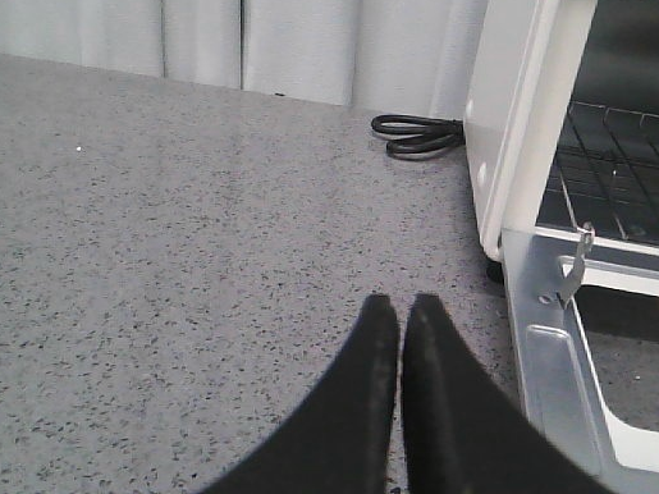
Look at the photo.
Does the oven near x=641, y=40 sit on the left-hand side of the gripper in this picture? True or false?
false
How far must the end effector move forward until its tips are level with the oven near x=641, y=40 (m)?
0.391 m
